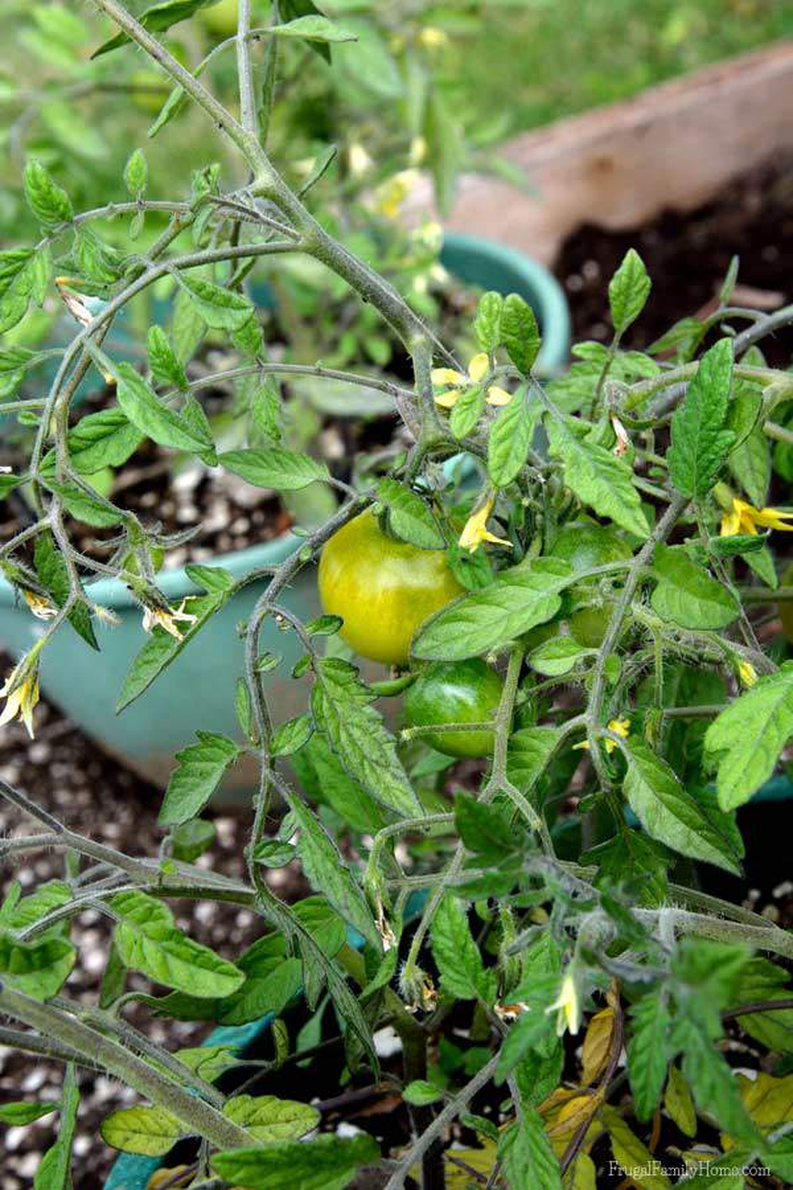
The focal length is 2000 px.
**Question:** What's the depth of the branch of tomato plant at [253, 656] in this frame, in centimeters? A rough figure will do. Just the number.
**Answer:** 70

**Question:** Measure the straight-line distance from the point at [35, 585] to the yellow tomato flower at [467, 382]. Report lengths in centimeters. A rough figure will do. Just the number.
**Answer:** 18

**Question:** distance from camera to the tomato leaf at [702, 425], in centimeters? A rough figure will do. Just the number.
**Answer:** 69

